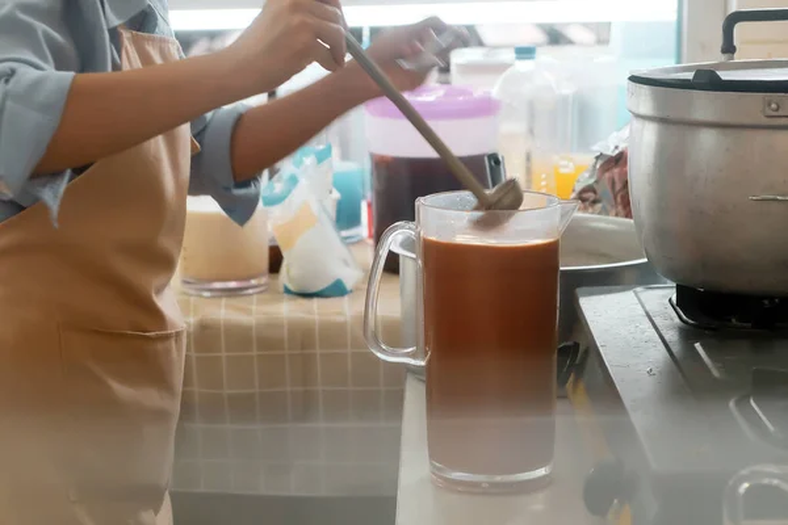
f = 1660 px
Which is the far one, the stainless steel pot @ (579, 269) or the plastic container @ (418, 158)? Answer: the plastic container
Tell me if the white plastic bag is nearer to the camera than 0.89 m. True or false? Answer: false
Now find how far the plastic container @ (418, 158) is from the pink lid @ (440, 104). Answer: roughly 0.08 m
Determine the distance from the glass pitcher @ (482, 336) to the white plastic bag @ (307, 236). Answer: roughly 0.68 m
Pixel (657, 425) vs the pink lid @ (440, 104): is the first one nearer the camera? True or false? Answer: true
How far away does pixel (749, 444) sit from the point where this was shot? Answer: roughly 1.41 m
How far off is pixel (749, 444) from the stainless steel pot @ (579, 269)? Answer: roughly 0.37 m
